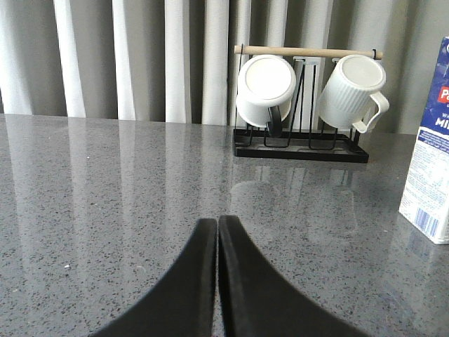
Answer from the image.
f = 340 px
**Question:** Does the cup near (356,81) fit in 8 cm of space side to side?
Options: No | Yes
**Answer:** No

